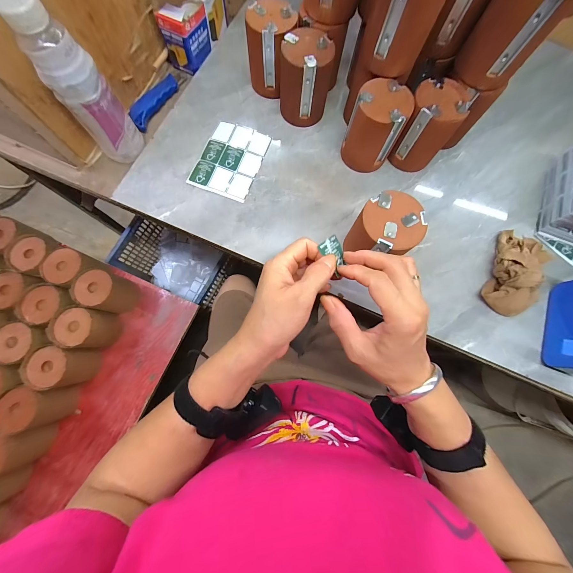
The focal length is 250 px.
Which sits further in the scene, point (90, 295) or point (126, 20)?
point (90, 295)

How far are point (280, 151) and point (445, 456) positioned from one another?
0.475 m

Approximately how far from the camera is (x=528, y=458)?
1049mm

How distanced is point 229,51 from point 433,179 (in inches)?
18.06

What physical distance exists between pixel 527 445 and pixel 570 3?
55.41 inches

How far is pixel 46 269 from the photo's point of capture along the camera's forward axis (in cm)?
53.0

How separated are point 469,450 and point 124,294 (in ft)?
2.318

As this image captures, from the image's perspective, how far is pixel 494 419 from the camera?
3.278ft

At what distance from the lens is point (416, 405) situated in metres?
0.245

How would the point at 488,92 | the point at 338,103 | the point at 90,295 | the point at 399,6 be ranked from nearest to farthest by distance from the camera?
the point at 399,6, the point at 488,92, the point at 338,103, the point at 90,295

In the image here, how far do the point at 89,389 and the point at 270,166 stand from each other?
62.6 centimetres

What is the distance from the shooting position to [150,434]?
24.1cm

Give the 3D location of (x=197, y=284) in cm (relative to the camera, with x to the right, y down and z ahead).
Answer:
(-34.6, -0.8, 97.4)

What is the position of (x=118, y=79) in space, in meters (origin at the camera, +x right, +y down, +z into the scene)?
(-0.276, -0.341, 0.412)

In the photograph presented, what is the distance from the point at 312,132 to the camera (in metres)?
0.450

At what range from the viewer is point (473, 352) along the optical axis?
36.6 centimetres

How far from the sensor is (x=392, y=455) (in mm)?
312

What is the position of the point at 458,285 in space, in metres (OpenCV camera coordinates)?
(0.269, -0.002, 0.391)

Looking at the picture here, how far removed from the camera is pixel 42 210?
108.0 centimetres

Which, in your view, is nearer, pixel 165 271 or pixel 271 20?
pixel 271 20

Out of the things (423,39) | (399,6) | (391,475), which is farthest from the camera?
(423,39)

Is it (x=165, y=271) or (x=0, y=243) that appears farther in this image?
(x=165, y=271)

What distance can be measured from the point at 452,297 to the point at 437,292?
23 millimetres
